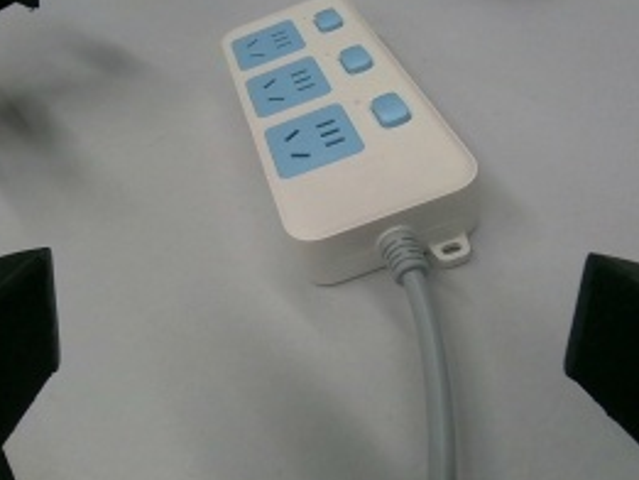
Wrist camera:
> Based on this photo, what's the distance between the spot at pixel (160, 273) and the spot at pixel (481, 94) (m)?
0.166 metres
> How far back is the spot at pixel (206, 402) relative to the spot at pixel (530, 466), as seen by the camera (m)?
0.029 metres
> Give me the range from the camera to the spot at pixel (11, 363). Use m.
0.072 metres
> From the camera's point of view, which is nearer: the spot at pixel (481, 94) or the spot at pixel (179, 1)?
the spot at pixel (481, 94)
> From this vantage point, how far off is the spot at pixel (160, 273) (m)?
0.223 metres
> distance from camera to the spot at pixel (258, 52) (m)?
0.262 metres
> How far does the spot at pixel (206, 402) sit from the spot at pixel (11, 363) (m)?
0.116 metres
